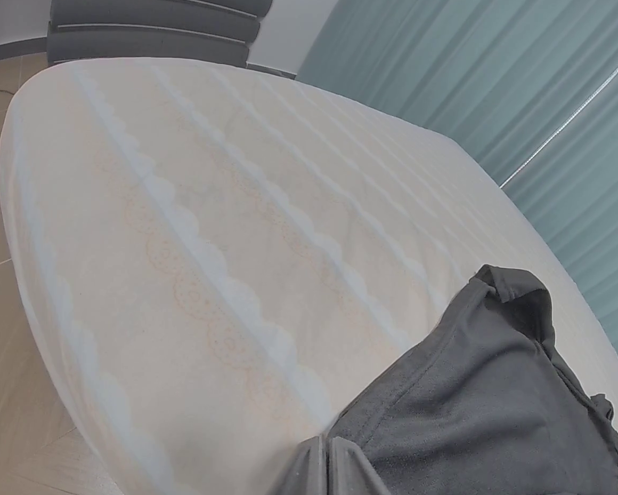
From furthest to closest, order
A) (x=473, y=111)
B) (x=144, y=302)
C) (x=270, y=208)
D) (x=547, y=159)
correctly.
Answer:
(x=473, y=111)
(x=547, y=159)
(x=270, y=208)
(x=144, y=302)

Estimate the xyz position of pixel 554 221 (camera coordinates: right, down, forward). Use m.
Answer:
(1.308, -0.206, 1.183)

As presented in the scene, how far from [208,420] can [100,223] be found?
0.114 meters

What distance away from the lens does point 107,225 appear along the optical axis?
13.1 centimetres

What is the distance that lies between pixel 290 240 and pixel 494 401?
185mm

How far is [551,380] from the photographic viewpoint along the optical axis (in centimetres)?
20.7

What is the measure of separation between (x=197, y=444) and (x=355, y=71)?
215.1 cm

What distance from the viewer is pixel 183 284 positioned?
0.425 feet

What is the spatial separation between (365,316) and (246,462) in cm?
11.0

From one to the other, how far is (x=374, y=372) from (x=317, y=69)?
229.3 centimetres

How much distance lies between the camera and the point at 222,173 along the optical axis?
0.654 ft

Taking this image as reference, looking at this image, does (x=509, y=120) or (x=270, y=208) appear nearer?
(x=270, y=208)

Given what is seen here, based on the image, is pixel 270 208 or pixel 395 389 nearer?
pixel 395 389

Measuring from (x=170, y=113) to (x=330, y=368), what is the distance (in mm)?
240

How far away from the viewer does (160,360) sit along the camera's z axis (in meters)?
0.102

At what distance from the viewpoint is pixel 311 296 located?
160mm

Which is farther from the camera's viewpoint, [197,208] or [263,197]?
[263,197]

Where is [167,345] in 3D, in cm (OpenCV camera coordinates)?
(-6.2, 4.0, 10.7)

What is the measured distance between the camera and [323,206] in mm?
229

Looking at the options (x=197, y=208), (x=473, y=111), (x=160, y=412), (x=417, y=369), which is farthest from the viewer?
(x=473, y=111)

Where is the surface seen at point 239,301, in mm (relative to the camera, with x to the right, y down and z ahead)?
(-36, 27, 137)

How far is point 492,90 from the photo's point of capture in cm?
126.1

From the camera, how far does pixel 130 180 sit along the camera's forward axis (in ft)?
0.514
